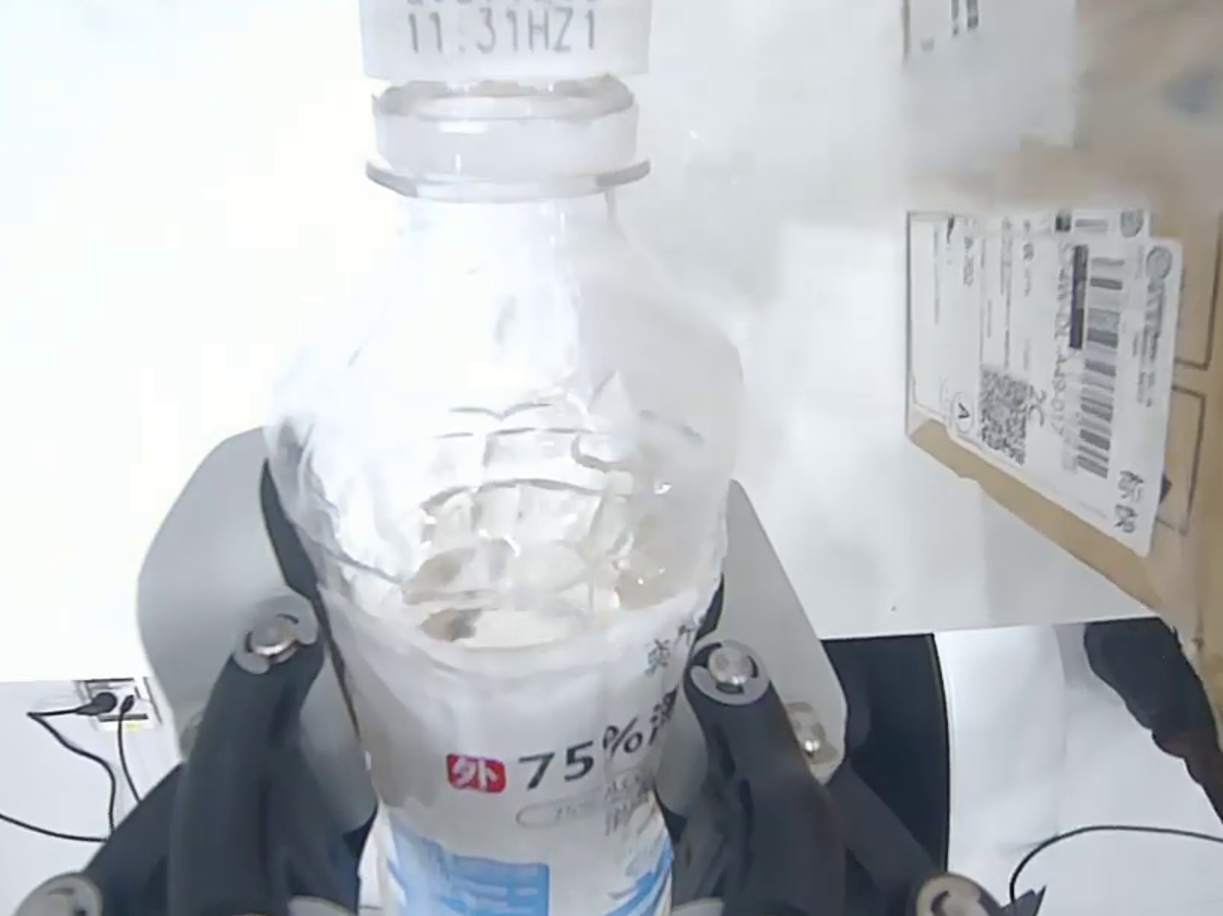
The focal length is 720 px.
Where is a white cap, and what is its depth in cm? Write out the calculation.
Position in the image: (455, 11)
Edge pixels: (361, 10), (649, 10)
Apparent size = 649 - 361 = 288 px
Physical size ≈ 3.0 cm
Depth = focal length · physical size / apparent size = 720 · 3.0 / 288 = 7.5 cm
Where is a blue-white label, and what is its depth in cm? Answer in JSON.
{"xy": [483, 909], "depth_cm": 11.2}
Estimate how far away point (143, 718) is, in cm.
110.0
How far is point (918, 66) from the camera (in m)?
0.245
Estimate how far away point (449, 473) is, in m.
0.077
